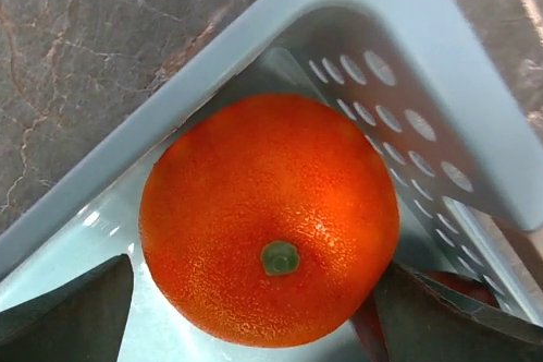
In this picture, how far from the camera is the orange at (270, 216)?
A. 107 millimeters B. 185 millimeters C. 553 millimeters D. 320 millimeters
A
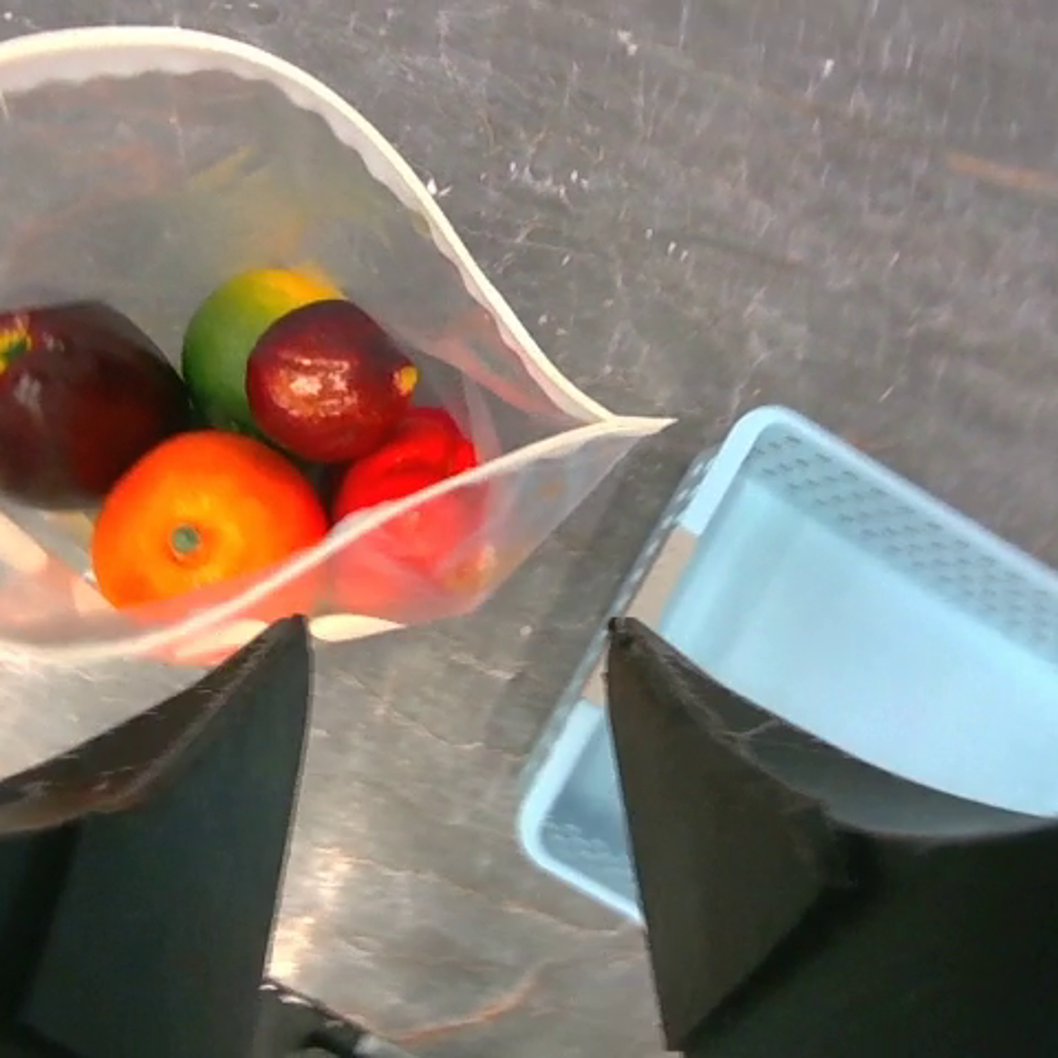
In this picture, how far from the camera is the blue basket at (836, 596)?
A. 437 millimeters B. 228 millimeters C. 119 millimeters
A
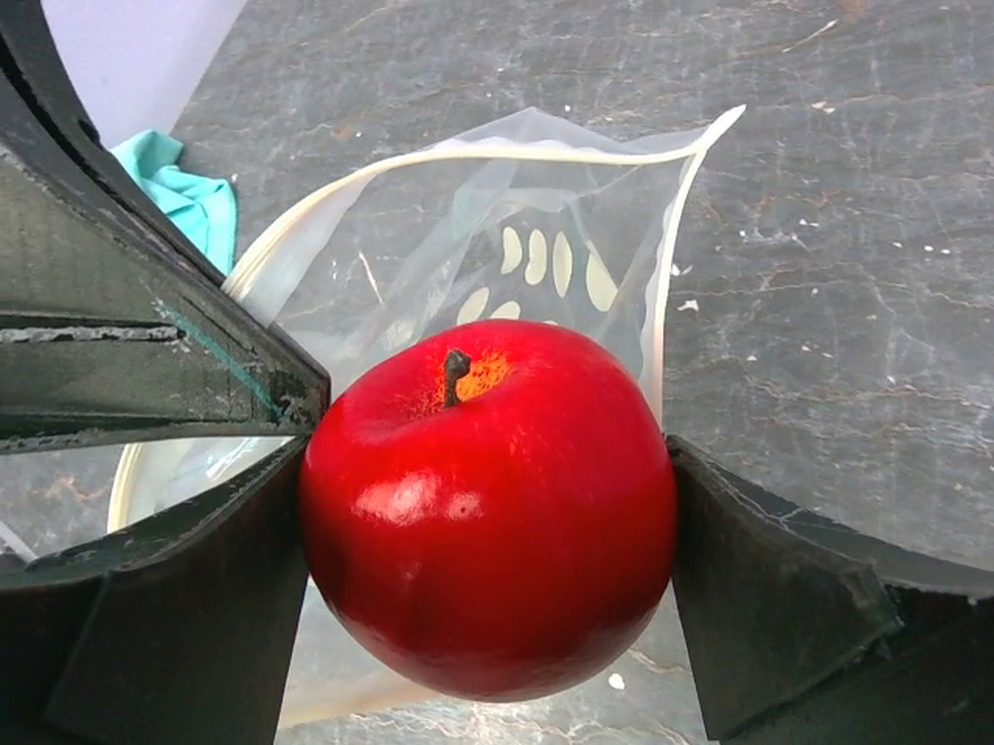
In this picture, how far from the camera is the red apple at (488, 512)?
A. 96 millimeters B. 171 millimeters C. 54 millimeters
A
